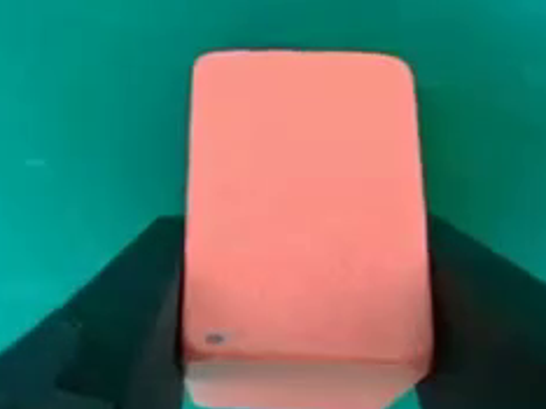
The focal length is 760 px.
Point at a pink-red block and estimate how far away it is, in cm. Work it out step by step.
Position in the image: (309, 335)
Endpoints: (187, 232), (425, 232)
Span in the image = 425 − 187 = 238 px
Actual span ≈ 2.9 cm
Depth = focal length × actual span / span in the image = 760 × 2.9 / 238 = 9.3 cm
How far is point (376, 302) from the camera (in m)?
0.089
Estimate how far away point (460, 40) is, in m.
0.105
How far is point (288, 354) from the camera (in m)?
0.088
